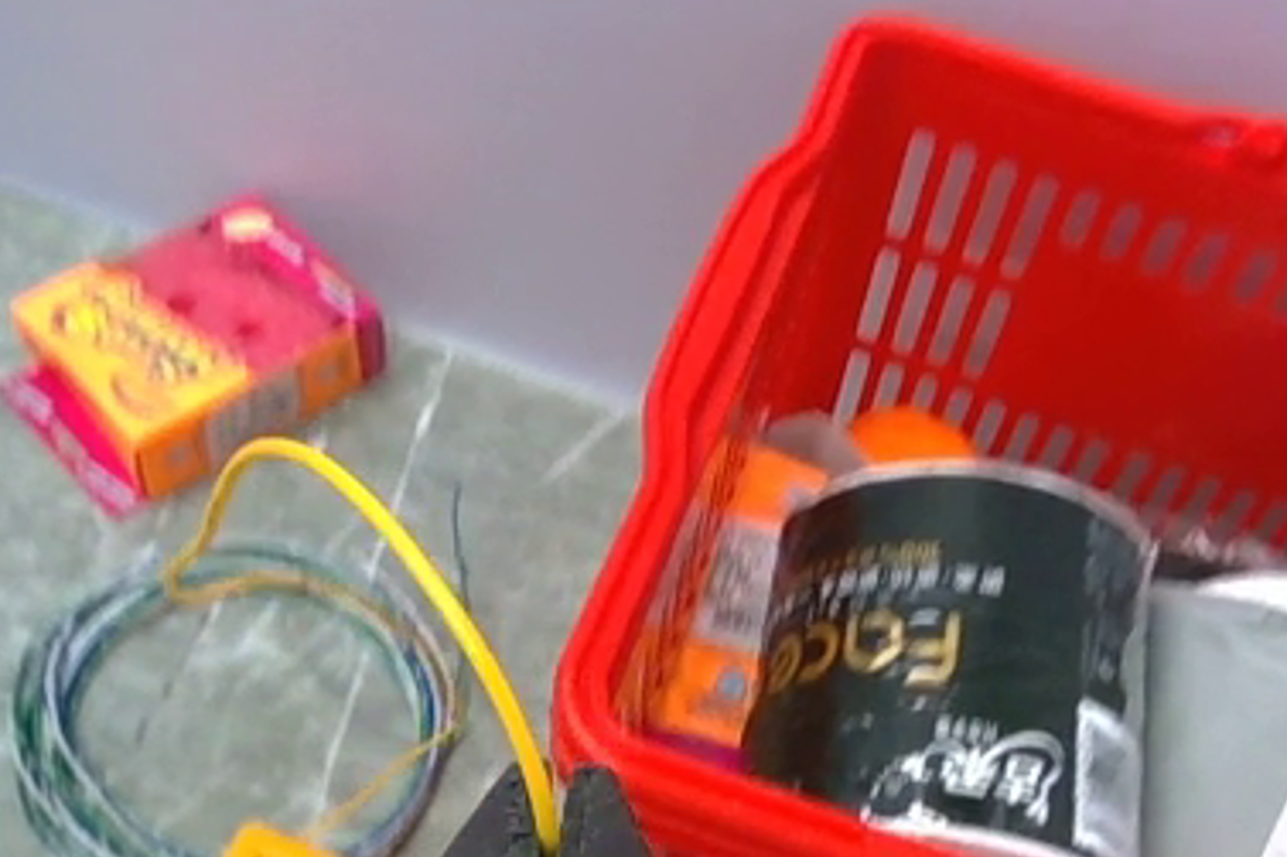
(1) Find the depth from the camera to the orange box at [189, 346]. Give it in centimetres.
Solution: 60 cm
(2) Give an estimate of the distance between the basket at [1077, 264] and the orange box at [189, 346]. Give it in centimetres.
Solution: 38 cm
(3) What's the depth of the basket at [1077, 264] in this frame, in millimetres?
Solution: 494 mm
